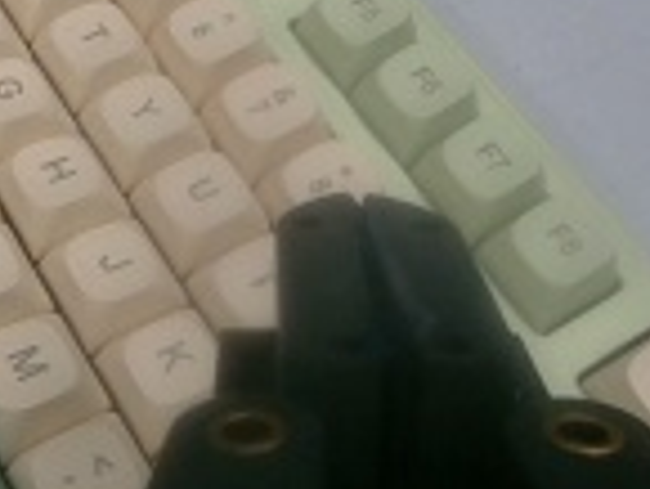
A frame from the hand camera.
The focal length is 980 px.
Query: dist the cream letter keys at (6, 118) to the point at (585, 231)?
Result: Approximately 97 millimetres.
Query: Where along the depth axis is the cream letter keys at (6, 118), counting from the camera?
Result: Approximately 159 millimetres.
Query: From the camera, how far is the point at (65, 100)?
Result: Approximately 172 millimetres.
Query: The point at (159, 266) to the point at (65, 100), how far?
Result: Approximately 41 millimetres.
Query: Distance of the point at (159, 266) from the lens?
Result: Approximately 152 millimetres.
